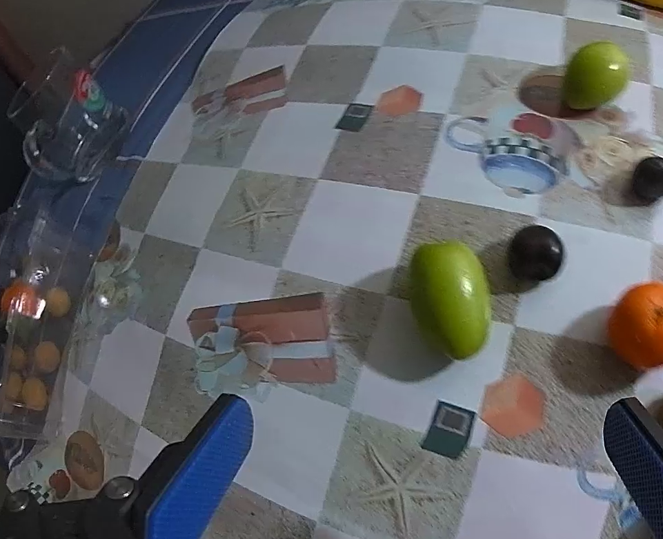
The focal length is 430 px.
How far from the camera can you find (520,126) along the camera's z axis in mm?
230

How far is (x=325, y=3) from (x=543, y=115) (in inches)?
9.33

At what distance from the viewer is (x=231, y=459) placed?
100 millimetres

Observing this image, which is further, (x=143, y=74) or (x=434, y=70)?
(x=143, y=74)

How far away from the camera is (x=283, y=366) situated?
22.6 centimetres

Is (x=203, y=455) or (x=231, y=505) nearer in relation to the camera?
(x=203, y=455)

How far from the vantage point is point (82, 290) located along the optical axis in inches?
12.40

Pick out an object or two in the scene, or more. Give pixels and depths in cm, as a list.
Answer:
- worktop (347, 174): 25.9 cm

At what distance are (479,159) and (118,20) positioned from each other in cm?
87.9

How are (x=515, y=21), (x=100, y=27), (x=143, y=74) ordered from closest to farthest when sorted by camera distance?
1. (x=515, y=21)
2. (x=143, y=74)
3. (x=100, y=27)

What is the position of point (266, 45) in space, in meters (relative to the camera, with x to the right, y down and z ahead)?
(-0.067, -0.197, 0.341)

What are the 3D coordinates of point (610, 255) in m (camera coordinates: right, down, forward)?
(0.143, -0.008, 0.184)

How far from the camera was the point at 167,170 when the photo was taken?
1.070ft

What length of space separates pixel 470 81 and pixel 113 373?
0.32 metres

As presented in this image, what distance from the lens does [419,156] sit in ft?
0.81

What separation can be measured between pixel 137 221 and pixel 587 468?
343mm

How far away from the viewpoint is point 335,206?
0.831ft

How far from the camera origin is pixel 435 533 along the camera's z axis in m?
0.17
